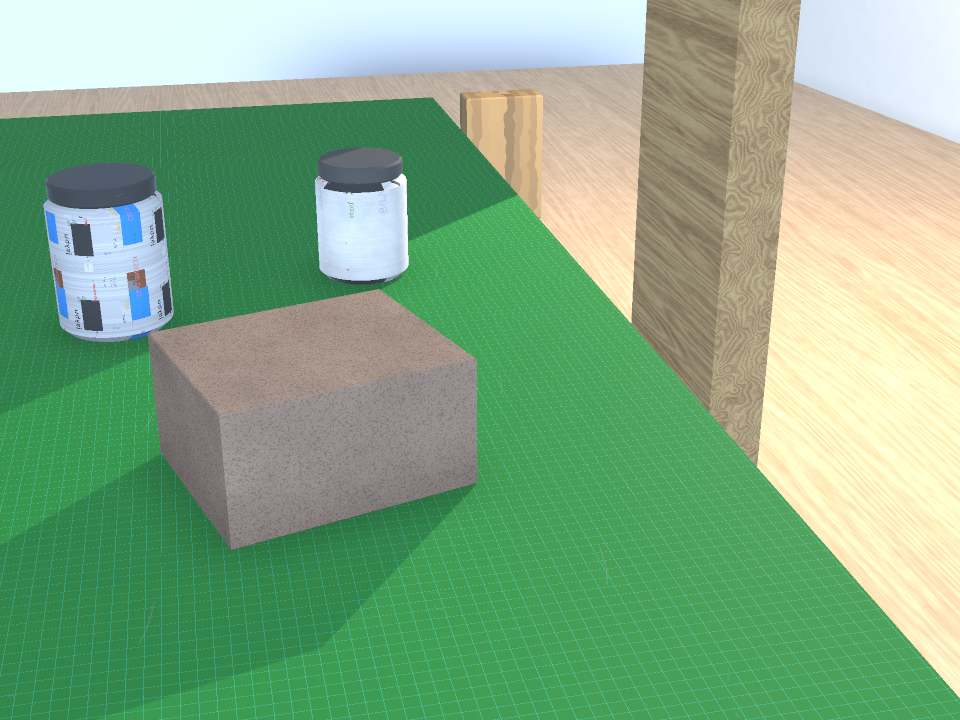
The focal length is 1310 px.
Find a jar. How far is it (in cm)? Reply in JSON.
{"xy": [108, 251], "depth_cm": 99.8}
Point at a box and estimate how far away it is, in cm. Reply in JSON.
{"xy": [313, 413], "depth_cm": 74.5}
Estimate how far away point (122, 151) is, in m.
1.571
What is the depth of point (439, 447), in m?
0.798
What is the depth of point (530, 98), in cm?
344.9
